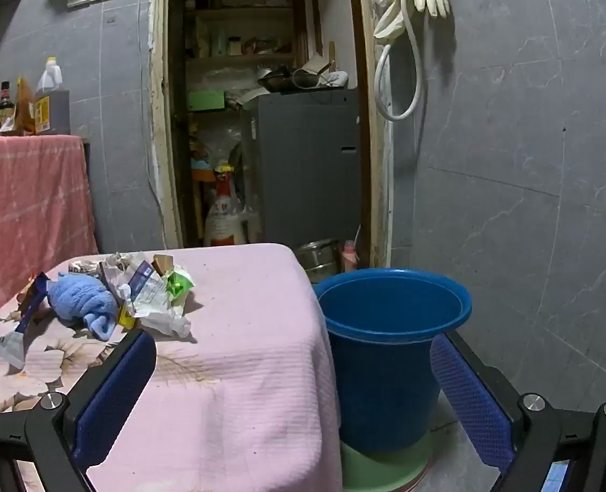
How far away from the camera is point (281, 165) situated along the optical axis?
1.333 meters

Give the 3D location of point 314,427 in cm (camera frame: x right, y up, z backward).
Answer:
(1.1, -15.4, -25.0)

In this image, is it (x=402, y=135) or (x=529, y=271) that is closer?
(x=529, y=271)

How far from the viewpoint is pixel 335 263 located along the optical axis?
1286 millimetres

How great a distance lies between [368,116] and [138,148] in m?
0.749

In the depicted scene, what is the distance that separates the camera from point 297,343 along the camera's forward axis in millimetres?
292

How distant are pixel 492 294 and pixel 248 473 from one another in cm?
79.7

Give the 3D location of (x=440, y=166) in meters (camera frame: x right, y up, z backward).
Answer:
(0.426, 0.242, -0.935)

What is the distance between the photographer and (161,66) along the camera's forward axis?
2.612ft

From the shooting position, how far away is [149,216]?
0.914 metres

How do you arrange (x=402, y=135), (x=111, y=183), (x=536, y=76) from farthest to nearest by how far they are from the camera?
1. (x=402, y=135)
2. (x=111, y=183)
3. (x=536, y=76)

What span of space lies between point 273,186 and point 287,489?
4.073 ft

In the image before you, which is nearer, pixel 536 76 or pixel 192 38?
pixel 536 76

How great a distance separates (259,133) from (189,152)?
60.1cm

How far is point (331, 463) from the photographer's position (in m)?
0.279

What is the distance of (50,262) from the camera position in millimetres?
524

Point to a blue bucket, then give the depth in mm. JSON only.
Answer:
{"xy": [392, 338], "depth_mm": 389}

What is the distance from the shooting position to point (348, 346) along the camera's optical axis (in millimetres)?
424
